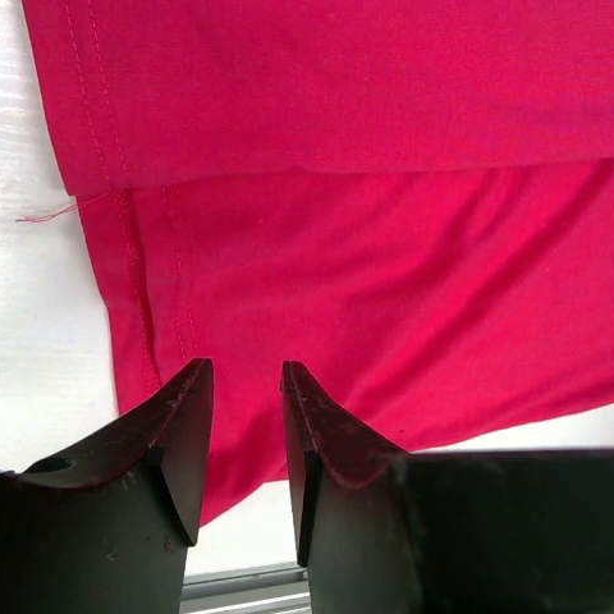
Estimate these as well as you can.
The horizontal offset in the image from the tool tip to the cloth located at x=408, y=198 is seven centimetres to the right.
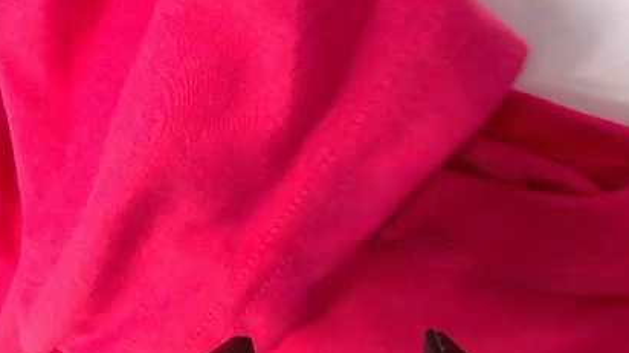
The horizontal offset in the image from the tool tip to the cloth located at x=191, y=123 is three centimetres to the left.
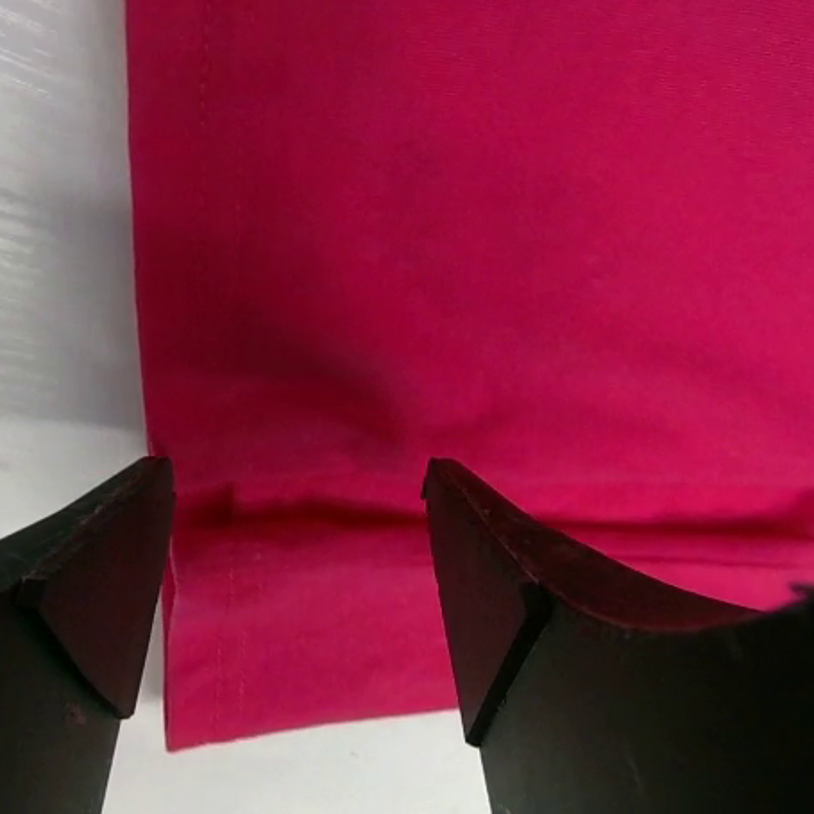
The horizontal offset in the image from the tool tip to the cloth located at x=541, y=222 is five centimetres to the right.
